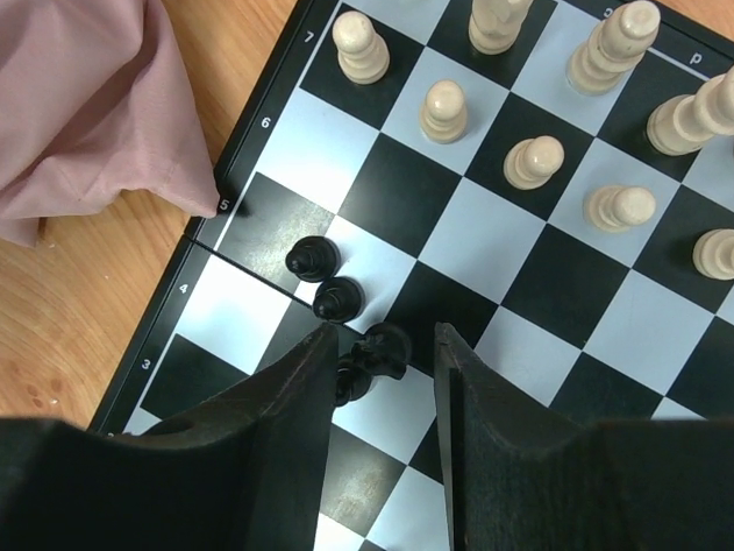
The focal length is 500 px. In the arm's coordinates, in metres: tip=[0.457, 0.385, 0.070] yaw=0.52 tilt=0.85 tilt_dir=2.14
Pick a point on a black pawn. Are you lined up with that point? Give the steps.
Black pawn: at (312, 259)
Going straight down, the gripper lands at: (390, 326)
Offset right in the image ≈ -0.023 m
Offset up in the image ≈ 0.022 m
Image right, in the arm's axes = (cos(yaw), sin(yaw)) = (cos(0.52), sin(0.52)) = (0.868, 0.497)
Image up, in the arm's axes = (-sin(yaw), cos(yaw)) = (-0.497, 0.868)
Move = offset right · image right + offset up · image up = -0.023 · (0.868, 0.497) + 0.022 · (-0.497, 0.868) = (-0.031, 0.008) m
New position = tip + move = (0.457, 0.385) + (-0.031, 0.008) = (0.426, 0.393) m
Length of the move = √((-0.031)² + 0.008²) = 0.032 m
Lined up (within 0.02 m)? 0.032 ≥ 0.02, so no
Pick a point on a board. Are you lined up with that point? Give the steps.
Board: at (624, 338)
Going straight down, the gripper lands at: (390, 326)
Offset right in the image ≈ 0.079 m
Offset up in the image ≈ -0.004 m
Image right, in the arm's axes = (cos(yaw), sin(yaw)) = (cos(0.52), sin(0.52)) = (0.868, 0.497)
Image up, in the arm's axes = (-sin(yaw), cos(yaw)) = (-0.497, 0.868)
Move = offset right · image right + offset up · image up = 0.079 · (0.868, 0.497) + (-0.004) · (-0.497, 0.868) = (0.071, 0.036) m
New position = tip + move = (0.457, 0.385) + (0.071, 0.036) = (0.528, 0.421) m
Length of the move = √(0.071² + 0.036²) = 0.080 m
Lined up (within 0.02 m)? 0.080 ≥ 0.02, so no
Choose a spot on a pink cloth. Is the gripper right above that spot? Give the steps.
Pink cloth: at (58, 125)
Going straight down, the gripper lands at: (390, 326)
Offset right in the image ≈ -0.100 m
Offset up in the image ≈ 0.063 m
Image right, in the arm's axes = (cos(yaw), sin(yaw)) = (cos(0.52), sin(0.52)) = (0.868, 0.497)
Image up, in the arm's axes = (-sin(yaw), cos(yaw)) = (-0.497, 0.868)
Move = offset right · image right + offset up · image up = -0.100 · (0.868, 0.497) + 0.063 · (-0.497, 0.868) = (-0.118, 0.005) m
New position = tip + move = (0.457, 0.385) + (-0.118, 0.005) = (0.339, 0.390) m
Length of the move = √((-0.118)² + 0.005²) = 0.118 m
Lined up (within 0.02 m)? 0.118 ≥ 0.02, so no
